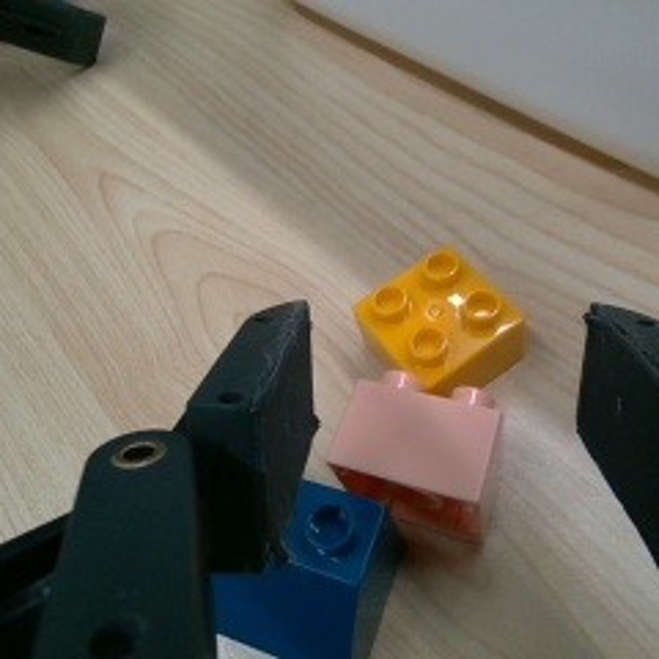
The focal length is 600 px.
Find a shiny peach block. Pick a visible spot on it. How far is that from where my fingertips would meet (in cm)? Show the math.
Where the fingertips would meet: at (446, 364), depth: about 11.2 cm
Shiny peach block: at (415, 443), depth: about 11.8 cm
Ahead = object depth - fingertip depth = 11.8 - 11.2 = 0.6 cm
Right of the fingertips: about -0.6 cm
Down from the fingertips: about 1.6 cm
Total distance = sqrt(ahead^2 + right^2 + down^2) = sqrt(0.6^2 + (-0.6)^2 + 1.6^2) = 1.8 cm
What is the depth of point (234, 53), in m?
0.26
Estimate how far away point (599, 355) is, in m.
0.10
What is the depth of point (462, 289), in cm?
15.0
